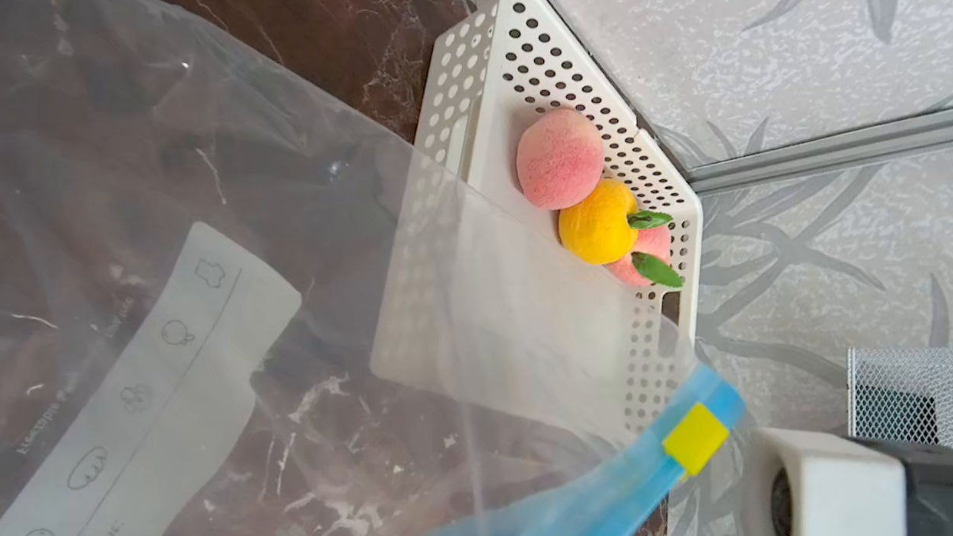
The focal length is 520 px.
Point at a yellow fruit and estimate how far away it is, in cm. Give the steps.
Pixel: (596, 234)
Edges: (571, 250), (635, 201)
Apparent span = √((635 − 571)² + (250 − 201)²) = 81 px
Physical span ≈ 7.1 cm
Distance = focal length × physical span / apparent span = 520 × 7.1 / 81 = 45.6 cm
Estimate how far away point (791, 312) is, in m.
0.708
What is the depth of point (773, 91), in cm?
63.9
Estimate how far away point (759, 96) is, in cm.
64.9
